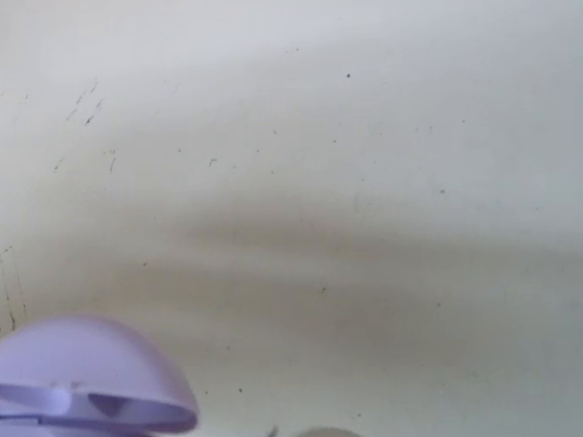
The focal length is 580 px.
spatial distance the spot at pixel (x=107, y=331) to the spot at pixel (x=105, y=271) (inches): 9.9
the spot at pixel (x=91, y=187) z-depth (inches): 15.2
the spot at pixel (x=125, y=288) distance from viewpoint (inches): 13.3
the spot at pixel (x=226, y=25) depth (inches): 16.4
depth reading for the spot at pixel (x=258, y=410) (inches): 11.1
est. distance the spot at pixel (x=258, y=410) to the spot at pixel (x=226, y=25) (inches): 10.0
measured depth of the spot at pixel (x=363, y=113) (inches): 13.3
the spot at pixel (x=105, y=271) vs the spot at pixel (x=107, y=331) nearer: spot at pixel (x=107, y=331)
